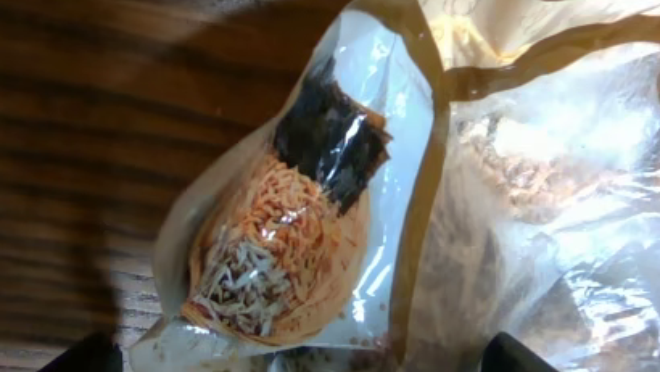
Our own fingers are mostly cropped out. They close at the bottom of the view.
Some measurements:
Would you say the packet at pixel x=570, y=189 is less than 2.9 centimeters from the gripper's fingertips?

No.

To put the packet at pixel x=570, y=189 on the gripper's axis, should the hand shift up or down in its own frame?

Up.

